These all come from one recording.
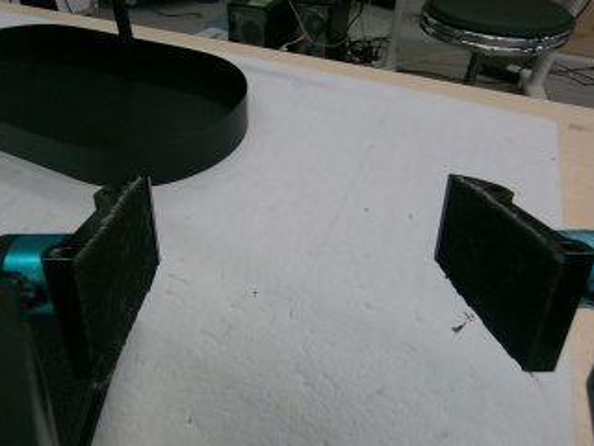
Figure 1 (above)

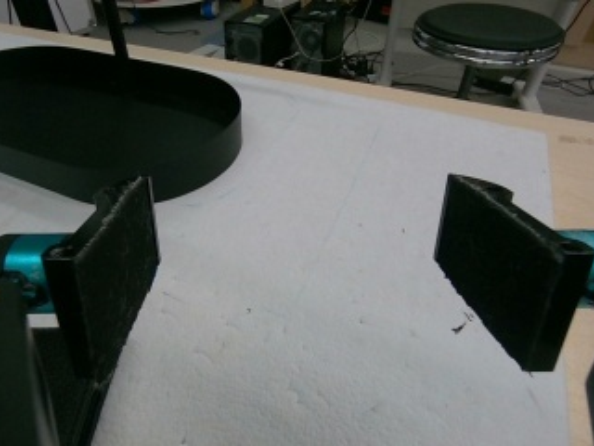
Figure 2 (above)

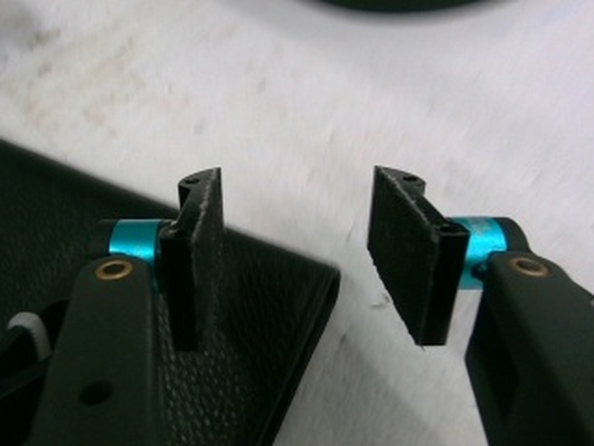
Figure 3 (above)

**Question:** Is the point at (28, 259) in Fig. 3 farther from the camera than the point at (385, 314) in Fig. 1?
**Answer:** no

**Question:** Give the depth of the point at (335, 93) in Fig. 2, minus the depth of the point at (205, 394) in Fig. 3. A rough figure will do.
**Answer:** 29 cm

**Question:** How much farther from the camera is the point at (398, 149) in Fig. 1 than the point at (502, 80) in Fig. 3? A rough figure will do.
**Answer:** 14 cm

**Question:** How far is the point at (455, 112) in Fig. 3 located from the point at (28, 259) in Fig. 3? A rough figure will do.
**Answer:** about 16 cm

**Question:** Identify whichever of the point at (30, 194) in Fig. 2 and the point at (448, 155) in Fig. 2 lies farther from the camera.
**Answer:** the point at (448, 155) in Fig. 2

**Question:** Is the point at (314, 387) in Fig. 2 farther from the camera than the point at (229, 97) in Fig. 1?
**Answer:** no

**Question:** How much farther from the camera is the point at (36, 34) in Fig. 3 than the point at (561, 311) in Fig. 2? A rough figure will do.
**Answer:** 15 cm

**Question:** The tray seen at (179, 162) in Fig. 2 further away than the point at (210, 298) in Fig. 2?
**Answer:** yes

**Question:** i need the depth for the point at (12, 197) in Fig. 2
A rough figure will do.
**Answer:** about 26 cm

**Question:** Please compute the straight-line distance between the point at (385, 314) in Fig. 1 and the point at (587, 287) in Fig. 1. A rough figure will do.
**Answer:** about 12 cm

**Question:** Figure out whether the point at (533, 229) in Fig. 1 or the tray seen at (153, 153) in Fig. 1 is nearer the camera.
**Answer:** the point at (533, 229) in Fig. 1

